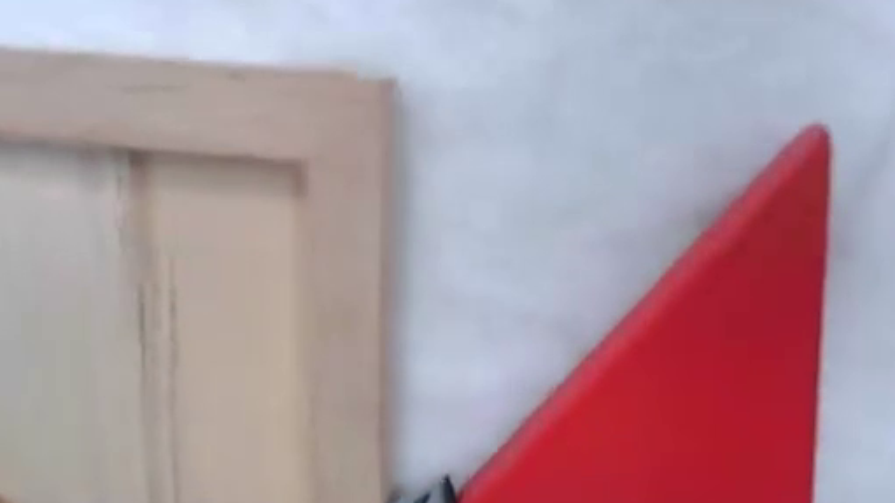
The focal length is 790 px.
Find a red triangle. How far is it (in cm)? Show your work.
Pixel: (650, 495)
Edge pixels: (519, 429), (813, 445)
Size in the image = sqrt((813 - 519)^2 + (445 - 429)^2) = 294 px
Actual size: about 4.0 cm
Distance from the camera = focal length * actual size / size in the image = 790 * 4.0 / 294 = 10.7 cm
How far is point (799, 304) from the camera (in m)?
0.100
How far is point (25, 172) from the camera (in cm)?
10.4
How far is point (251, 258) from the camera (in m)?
0.106
